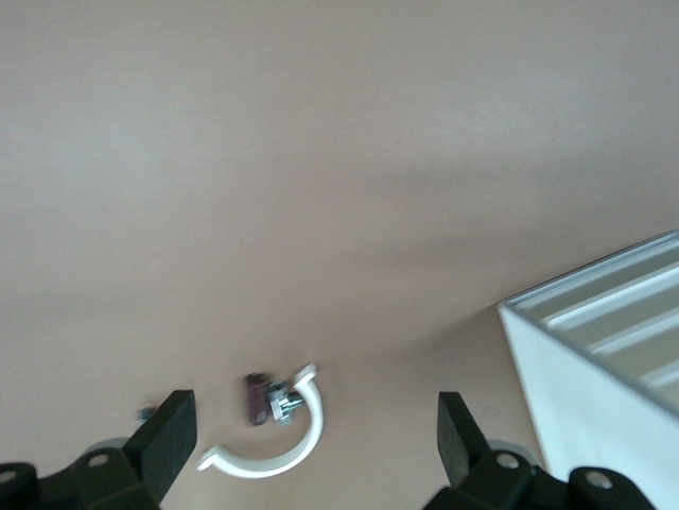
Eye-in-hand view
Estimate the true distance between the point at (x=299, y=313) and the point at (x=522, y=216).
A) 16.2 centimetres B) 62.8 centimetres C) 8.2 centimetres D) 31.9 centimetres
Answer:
D
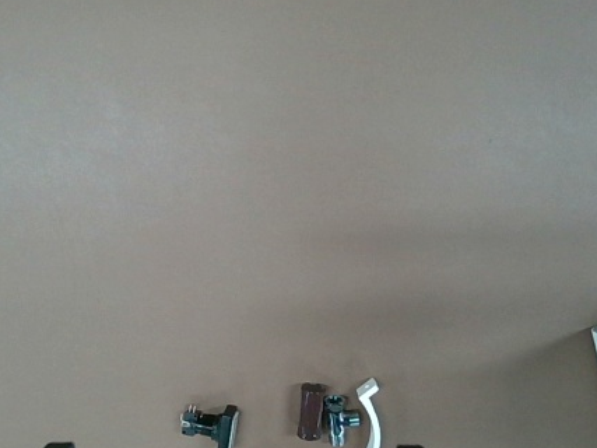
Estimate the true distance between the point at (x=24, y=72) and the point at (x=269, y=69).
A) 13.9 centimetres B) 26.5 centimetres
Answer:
B
